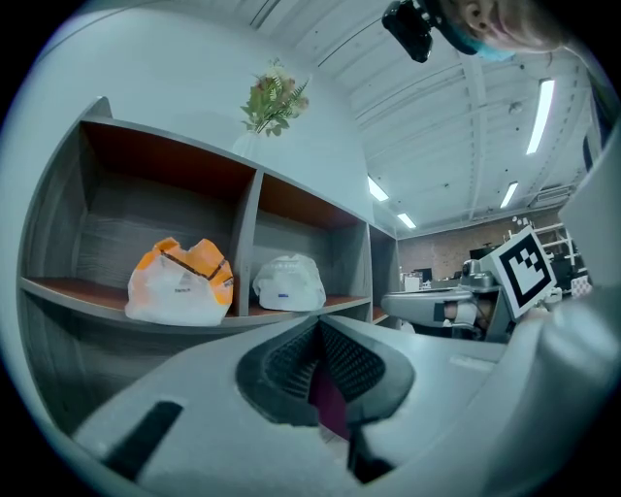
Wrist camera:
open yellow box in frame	no
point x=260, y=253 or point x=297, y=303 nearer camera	point x=297, y=303
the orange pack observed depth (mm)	115
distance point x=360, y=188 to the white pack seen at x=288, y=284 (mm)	665
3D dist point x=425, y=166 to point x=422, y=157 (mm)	245
